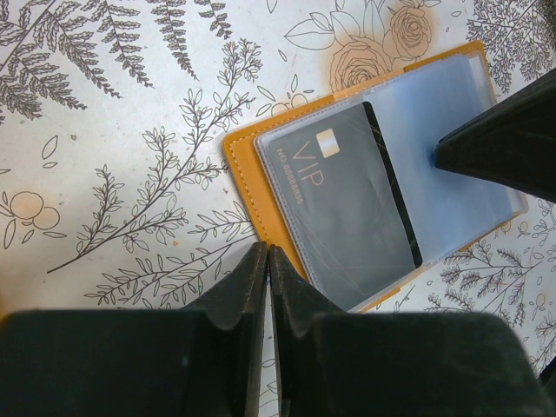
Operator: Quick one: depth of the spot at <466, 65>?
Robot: about 0.181 m
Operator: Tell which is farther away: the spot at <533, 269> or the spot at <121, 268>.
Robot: the spot at <533, 269>
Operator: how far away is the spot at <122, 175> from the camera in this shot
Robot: about 0.130 m
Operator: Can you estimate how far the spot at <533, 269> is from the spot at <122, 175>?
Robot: about 0.256 m
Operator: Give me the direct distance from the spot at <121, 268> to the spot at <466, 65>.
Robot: about 0.198 m
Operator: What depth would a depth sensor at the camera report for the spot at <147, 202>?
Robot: about 0.134 m
